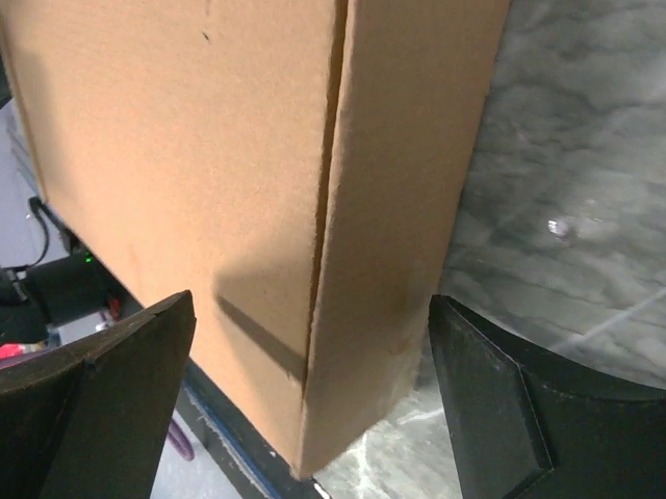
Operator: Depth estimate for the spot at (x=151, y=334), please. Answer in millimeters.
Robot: Somewhere near 115 mm.
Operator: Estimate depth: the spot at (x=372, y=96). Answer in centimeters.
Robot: Estimated at 10 cm.
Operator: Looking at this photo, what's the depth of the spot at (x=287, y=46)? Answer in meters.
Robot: I'd say 0.09 m.
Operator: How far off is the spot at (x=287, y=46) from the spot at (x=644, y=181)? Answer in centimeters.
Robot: That's roughly 9 cm.
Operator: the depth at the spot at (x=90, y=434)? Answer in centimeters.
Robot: Its depth is about 9 cm.
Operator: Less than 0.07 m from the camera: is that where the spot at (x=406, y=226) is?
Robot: no
